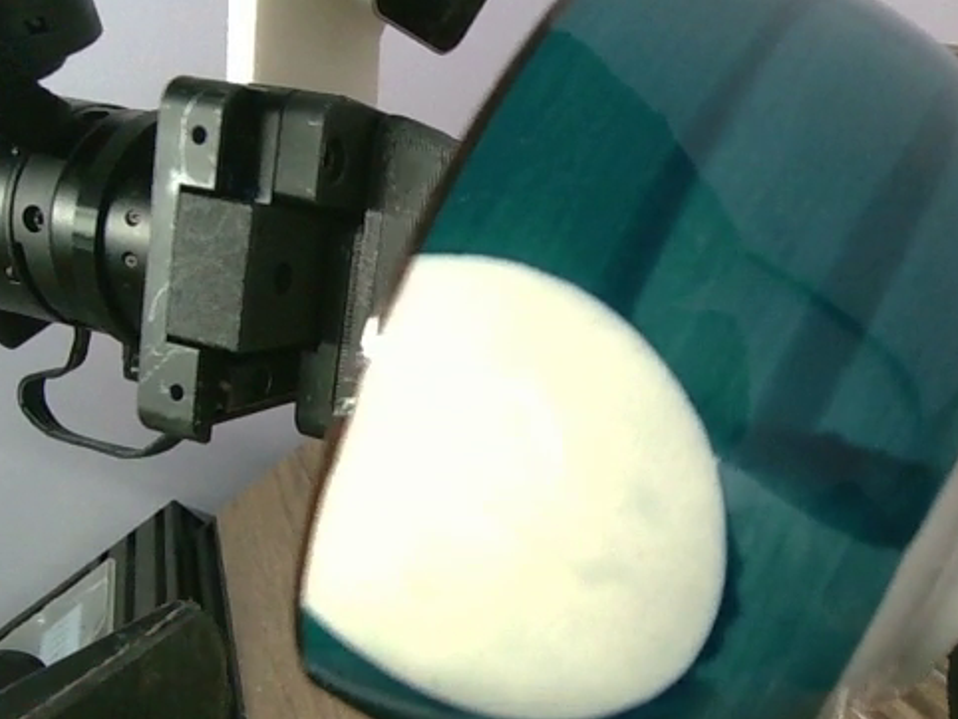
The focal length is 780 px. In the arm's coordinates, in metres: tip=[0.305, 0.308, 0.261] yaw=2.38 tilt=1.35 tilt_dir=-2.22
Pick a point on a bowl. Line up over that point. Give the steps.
Bowl: pixel (738, 294)
Spot straight below the gripper: (587, 653)
Gap right in the image ≈ 0.033 m
Gap up in the image ≈ -0.001 m
Image right, in the arm's axes = (cos(yaw), sin(yaw)) = (cos(2.38), sin(2.38)) = (-0.724, 0.690)
Image up, in the arm's axes = (-sin(yaw), cos(yaw)) = (-0.690, -0.724)
Move = gap right × image right + gap up × image up = 0.033 × (-0.724, 0.690) + (-0.001) × (-0.690, -0.724) = (-0.023, 0.023) m
Target = tip + move = (0.305, 0.308) + (-0.023, 0.023) = (0.282, 0.331) m
Length of the move = √((-0.023)² + 0.023²) = 0.033 m
Lined up before moving (within 0.02 m)? 0.033 ≥ 0.02, so no
